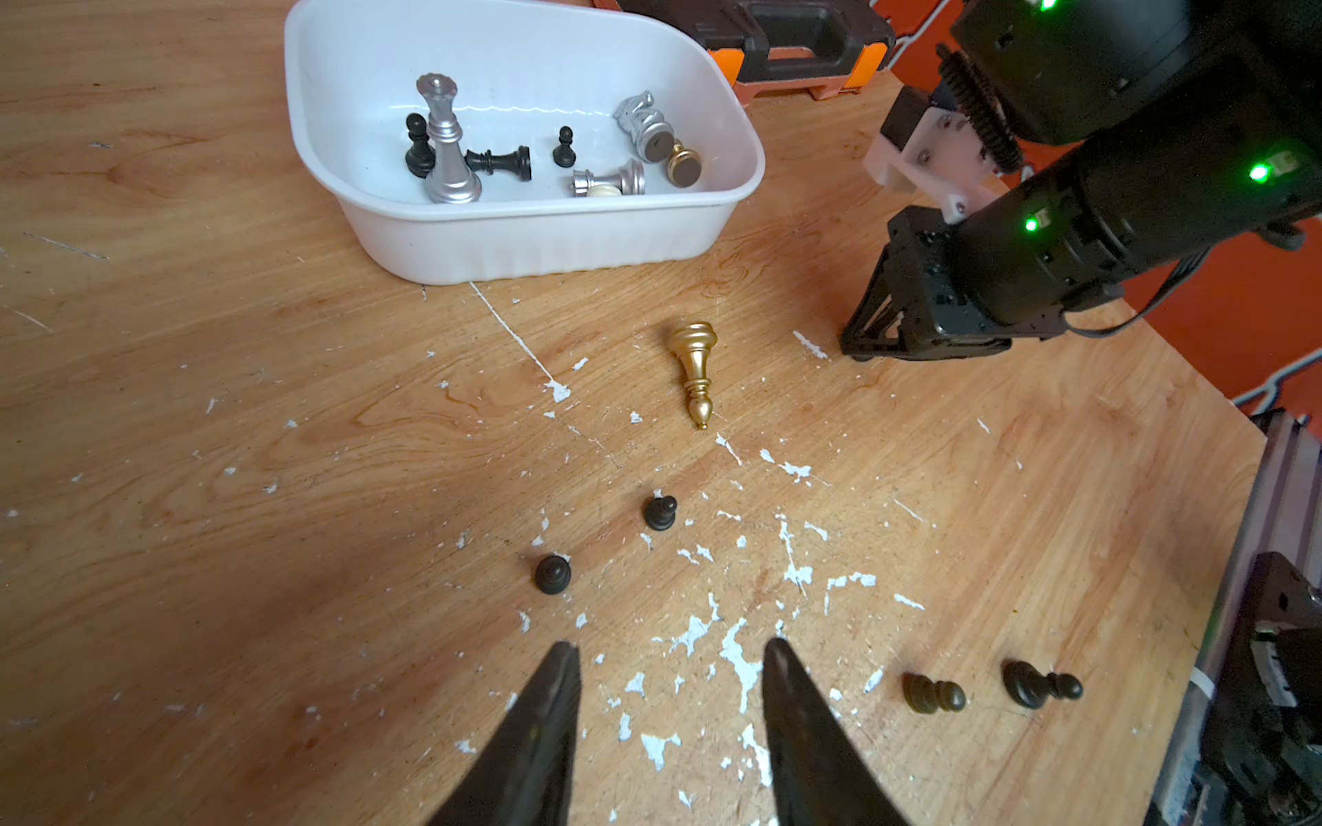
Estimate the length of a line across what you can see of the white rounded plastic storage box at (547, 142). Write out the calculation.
True size ~ 24.3 cm
Edges: (295, 142), (759, 142)
Apparent size = 759 - 295 = 464 px
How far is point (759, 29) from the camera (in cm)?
37.6
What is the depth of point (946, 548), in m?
0.28
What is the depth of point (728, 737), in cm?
20.4
